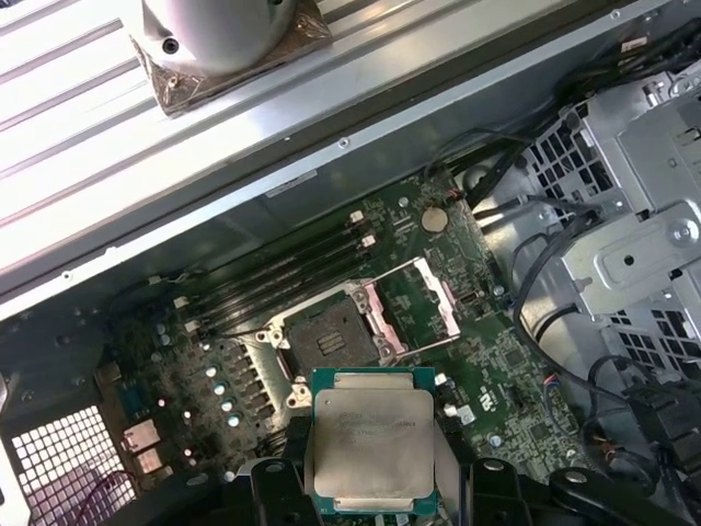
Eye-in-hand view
Operator: Less than 0.6 m between the lens and the cpu cover at 380,318? (Y/N)
Robot: Y
Operator: Which is closer to where the photo was taken from, point 204,357 or point 405,112?
Robot: point 405,112
Operator: How far off is point 501,333 from whoever took this picture? Measure in meters. Digits only.
Robot: 0.335
Operator: Who's closer to the camera, point 36,228 or point 574,378?
Robot: point 574,378
Operator: Along the viewing direction, how far away is point 161,450? Measure in meters. Digits only.
Robot: 0.313
Operator: Quick one: depth of point 171,412? Measure in meters. Digits only.
Robot: 0.334
